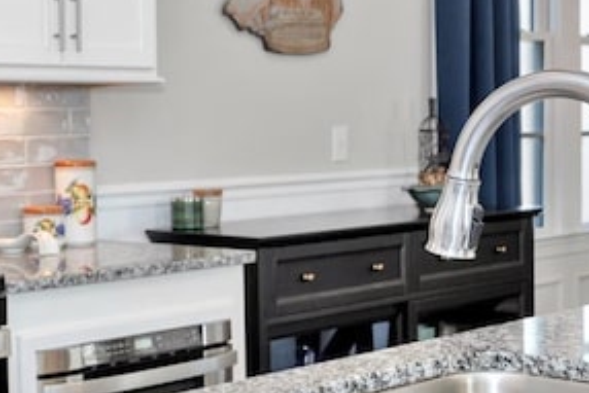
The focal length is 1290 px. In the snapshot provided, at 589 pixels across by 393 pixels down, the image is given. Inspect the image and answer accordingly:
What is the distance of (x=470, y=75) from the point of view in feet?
16.0

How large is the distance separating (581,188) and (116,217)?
274 cm

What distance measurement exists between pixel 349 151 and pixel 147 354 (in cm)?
169

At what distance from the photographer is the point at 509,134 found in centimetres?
500

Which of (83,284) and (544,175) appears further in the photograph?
(544,175)

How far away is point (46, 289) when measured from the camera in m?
2.88

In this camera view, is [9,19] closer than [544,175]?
Yes

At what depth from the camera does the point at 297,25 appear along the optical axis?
14.4 ft

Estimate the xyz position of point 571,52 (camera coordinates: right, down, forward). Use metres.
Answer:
(1.21, -0.63, 5.80)

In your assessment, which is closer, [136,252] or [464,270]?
[136,252]

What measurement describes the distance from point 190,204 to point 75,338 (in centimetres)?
91

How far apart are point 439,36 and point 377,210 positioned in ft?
2.63

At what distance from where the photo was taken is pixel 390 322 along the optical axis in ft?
12.8

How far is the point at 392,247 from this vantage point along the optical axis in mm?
3852

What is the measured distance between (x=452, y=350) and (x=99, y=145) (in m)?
2.00

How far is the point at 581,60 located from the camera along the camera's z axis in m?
5.91

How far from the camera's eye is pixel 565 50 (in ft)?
18.9

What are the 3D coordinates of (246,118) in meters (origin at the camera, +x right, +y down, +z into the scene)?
(-0.16, -0.26, 4.24)

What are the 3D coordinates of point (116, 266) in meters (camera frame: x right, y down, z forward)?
(-0.42, 0.17, 3.05)

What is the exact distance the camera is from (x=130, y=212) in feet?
12.6

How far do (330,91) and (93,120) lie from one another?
1.10 meters

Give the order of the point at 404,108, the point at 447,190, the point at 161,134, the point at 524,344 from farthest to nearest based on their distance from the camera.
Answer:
the point at 404,108 → the point at 161,134 → the point at 524,344 → the point at 447,190

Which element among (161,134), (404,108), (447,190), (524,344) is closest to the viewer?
(447,190)
